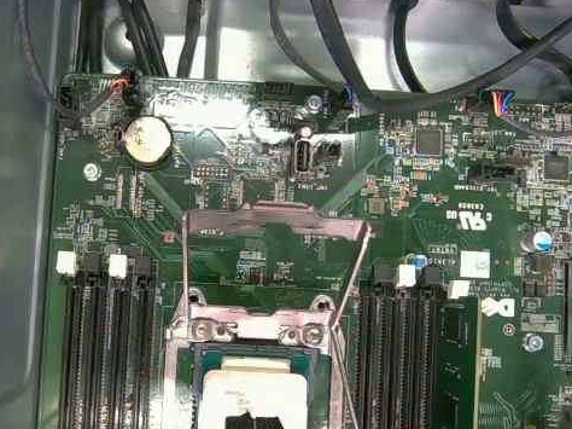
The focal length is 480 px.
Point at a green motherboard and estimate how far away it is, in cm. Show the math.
Position in the image: (459, 193)
Opposite edges: (47, 295), (564, 306)
Apparent size = √((564 − 47)² + (306 − 295)²) = 517 px
Actual size ≈ 22.7 cm
Depth = focal length × actual size / apparent size = 480 × 22.7 / 517 = 21.1 cm
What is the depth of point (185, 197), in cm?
20.9
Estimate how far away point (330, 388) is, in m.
0.203
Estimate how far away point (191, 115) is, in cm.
21.0
